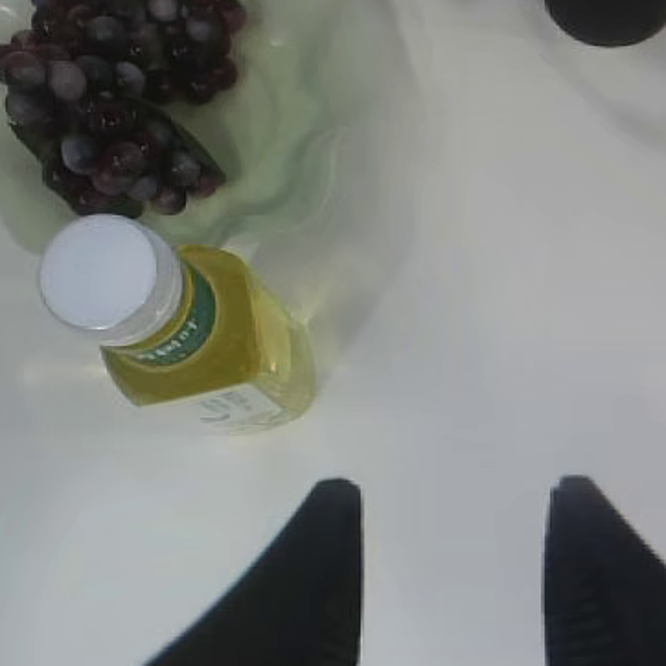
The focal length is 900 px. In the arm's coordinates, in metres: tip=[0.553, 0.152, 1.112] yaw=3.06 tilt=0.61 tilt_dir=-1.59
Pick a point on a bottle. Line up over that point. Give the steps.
Bottle: pixel (197, 341)
Spot straight below the gripper: (472, 532)
Gap right in the picture ≈ -0.098 m
Gap up in the picture ≈ 0.067 m
Picture right, in the arm's axes = (cos(yaw), sin(yaw)) = (cos(3.06), sin(3.06)) = (-0.997, 0.082)
Picture up, in the arm's axes = (-sin(yaw), cos(yaw)) = (-0.082, -0.997)
Move = gap right × picture right + gap up × picture up = -0.098 × (-0.997, 0.082) + 0.067 × (-0.082, -0.997) = (0.092, -0.075) m
New position = tip + move = (0.553, 0.152) + (0.092, -0.075) = (0.645, 0.077) m
Length of the move = √(0.092² + (-0.075)²) = 0.119 m
Lined up before moving (within 0.02 m)? 0.119 ≥ 0.02, so no
